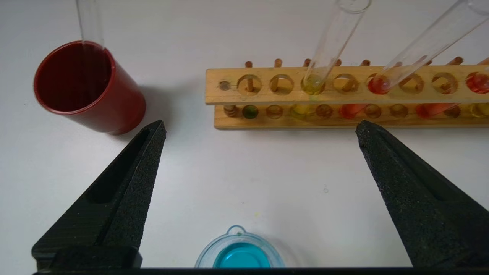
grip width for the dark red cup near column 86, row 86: 8 centimeters.
